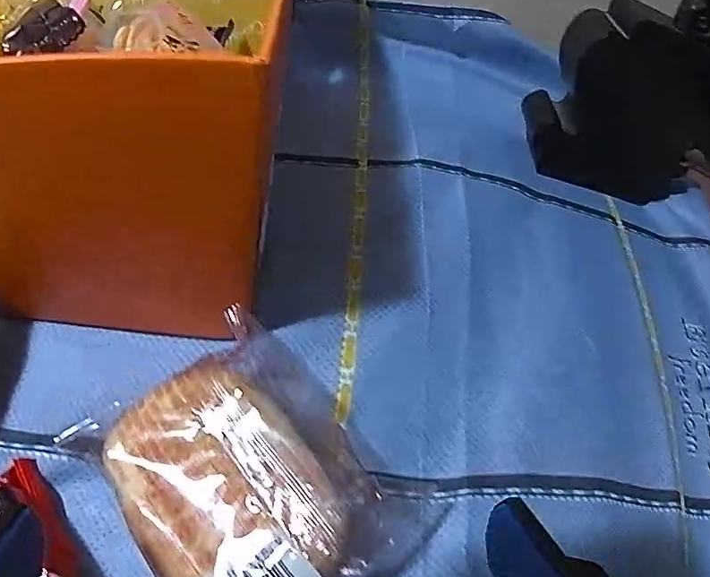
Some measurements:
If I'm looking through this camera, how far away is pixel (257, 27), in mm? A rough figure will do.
306 millimetres
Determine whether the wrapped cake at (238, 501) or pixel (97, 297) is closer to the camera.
the wrapped cake at (238, 501)
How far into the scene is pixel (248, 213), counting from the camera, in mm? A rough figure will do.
149 millimetres
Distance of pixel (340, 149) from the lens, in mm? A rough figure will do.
280 millimetres
